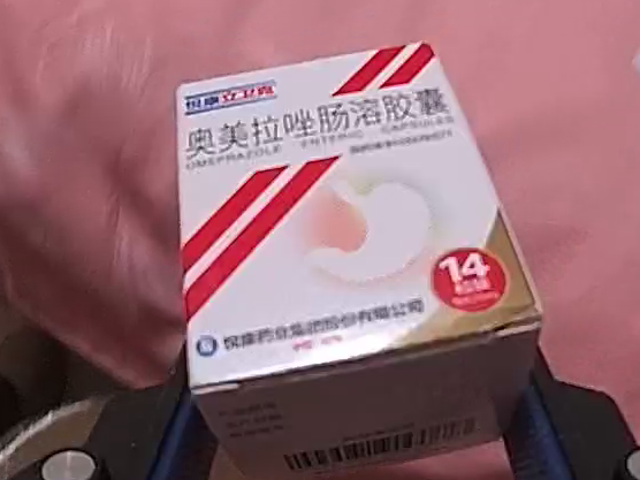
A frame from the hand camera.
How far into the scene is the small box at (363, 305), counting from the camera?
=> 8.4 cm
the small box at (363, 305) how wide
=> 4.3 cm
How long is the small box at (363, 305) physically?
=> 6.4 cm
